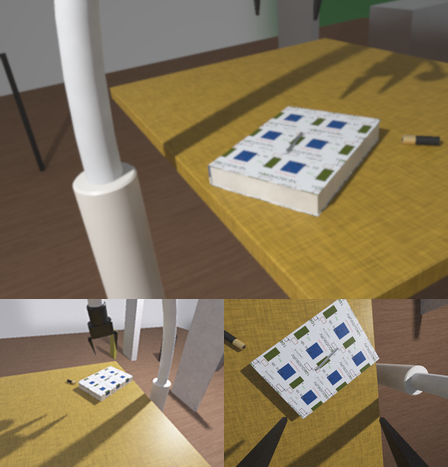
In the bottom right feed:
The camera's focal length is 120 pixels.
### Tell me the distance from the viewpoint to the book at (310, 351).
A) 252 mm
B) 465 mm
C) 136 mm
A) 252 mm

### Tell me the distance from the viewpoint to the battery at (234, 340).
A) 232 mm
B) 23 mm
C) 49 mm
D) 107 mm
A) 232 mm

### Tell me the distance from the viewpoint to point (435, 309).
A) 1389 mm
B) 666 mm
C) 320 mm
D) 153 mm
A) 1389 mm

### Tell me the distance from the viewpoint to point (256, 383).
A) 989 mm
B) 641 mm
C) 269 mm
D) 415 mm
C) 269 mm

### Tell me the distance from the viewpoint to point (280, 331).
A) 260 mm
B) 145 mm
A) 260 mm

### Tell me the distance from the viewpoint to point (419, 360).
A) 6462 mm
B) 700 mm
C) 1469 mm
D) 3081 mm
C) 1469 mm

